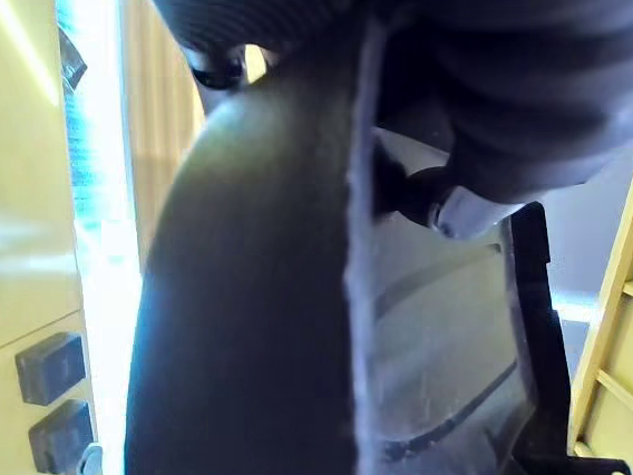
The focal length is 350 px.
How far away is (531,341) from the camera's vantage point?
23.3 centimetres

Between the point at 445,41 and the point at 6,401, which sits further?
the point at 6,401

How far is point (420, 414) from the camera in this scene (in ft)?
0.460

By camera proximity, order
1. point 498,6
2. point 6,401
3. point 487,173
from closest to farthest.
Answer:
point 498,6
point 487,173
point 6,401

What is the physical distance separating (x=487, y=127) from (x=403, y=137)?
48 mm

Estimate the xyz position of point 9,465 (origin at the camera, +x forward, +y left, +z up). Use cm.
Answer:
(62.7, 57.2, -42.5)

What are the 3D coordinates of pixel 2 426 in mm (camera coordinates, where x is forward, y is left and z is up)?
(622, 573, -346)

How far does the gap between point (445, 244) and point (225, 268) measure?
115mm

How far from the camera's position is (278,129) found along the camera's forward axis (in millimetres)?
63

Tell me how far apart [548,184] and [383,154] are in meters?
0.047

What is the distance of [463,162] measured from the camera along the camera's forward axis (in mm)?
77

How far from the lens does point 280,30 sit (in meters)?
0.067

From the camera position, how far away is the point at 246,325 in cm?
5.7

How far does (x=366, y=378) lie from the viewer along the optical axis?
51 mm

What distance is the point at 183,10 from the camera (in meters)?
0.068

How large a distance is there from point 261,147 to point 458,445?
6.21 inches

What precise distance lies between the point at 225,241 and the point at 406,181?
6.7 cm

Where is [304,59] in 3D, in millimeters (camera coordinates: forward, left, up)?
(63, 2, 31)

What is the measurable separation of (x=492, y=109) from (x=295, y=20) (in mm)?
38

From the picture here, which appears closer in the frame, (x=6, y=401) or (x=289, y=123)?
(x=289, y=123)

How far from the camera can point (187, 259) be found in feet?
0.212

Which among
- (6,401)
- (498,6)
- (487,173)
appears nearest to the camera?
(498,6)

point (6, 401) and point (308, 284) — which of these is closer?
point (308, 284)
